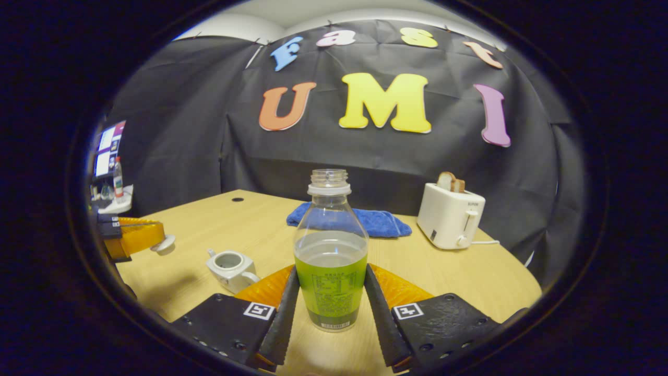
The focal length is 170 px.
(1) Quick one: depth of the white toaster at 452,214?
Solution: 0.320 metres
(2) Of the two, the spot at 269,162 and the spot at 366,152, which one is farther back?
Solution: The spot at 269,162
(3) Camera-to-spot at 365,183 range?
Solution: 0.618 metres
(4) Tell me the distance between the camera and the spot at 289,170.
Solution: 0.717 metres
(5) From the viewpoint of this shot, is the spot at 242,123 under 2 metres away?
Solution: Yes
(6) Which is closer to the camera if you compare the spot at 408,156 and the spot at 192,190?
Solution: The spot at 408,156
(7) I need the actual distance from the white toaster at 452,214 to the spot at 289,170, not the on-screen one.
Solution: 0.643 metres
